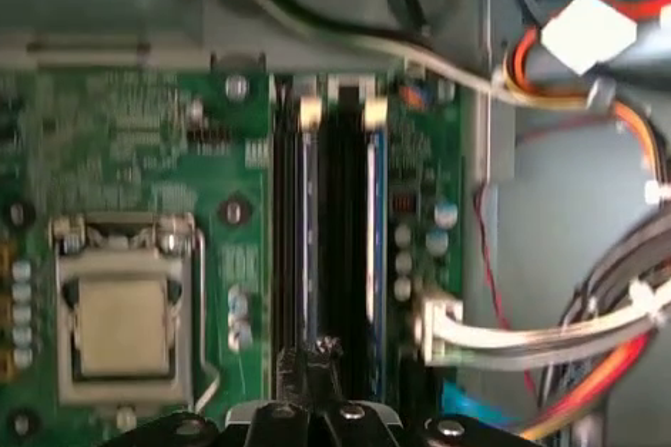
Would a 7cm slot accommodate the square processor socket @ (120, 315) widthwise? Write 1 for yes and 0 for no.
1

